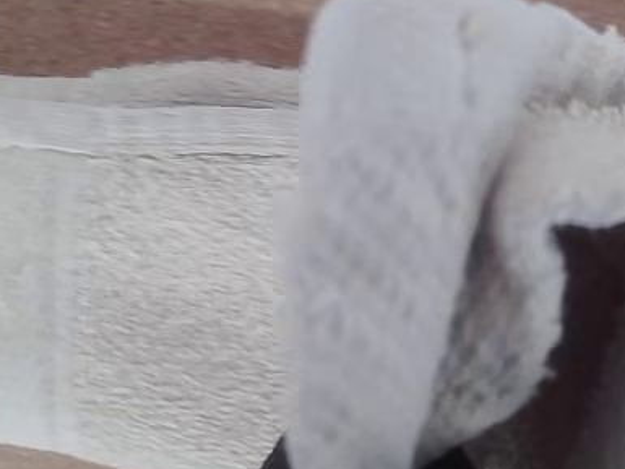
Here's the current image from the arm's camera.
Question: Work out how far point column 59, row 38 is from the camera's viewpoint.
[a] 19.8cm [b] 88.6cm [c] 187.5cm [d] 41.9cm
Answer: a

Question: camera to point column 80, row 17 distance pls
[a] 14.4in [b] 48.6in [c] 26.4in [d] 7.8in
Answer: d

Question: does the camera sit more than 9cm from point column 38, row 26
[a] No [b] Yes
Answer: b

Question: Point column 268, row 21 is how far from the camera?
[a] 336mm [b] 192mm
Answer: b

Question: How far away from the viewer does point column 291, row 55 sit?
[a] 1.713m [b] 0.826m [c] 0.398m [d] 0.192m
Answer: d

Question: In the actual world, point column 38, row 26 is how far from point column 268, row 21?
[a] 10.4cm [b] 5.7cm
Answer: b

